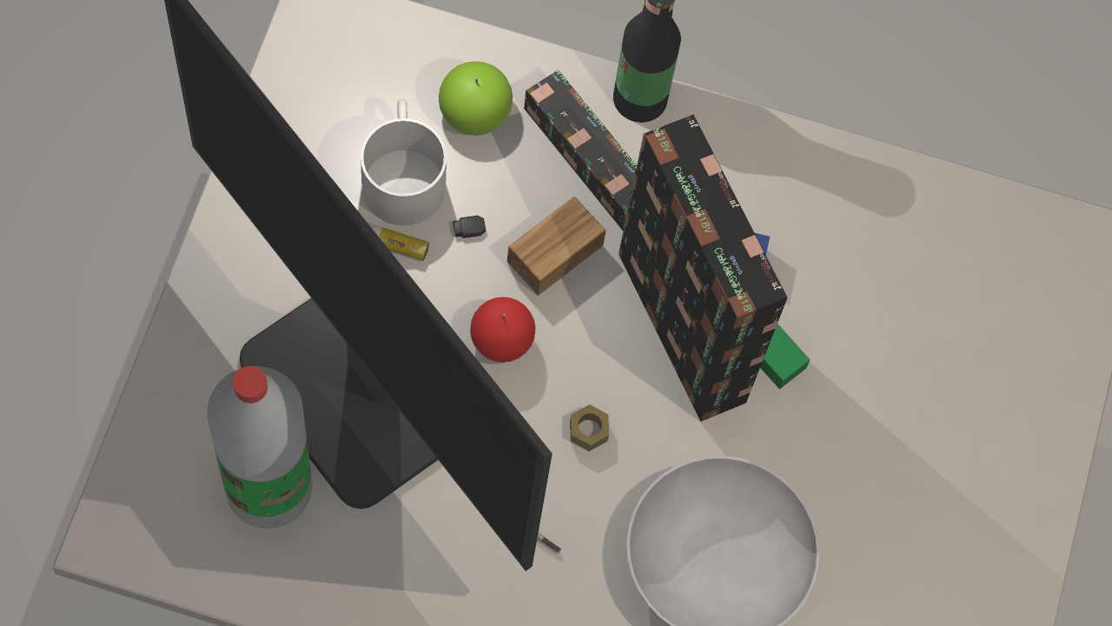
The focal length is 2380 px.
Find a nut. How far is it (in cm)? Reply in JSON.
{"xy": [592, 416], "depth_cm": 245.2}
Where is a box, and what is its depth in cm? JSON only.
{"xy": [583, 143], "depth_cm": 253.2}
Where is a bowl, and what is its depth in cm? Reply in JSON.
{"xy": [723, 545], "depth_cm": 241.9}
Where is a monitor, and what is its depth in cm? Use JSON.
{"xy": [362, 311], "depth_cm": 221.1}
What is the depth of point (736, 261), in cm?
222.0
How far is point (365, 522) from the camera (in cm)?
241.0
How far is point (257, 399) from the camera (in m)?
2.135
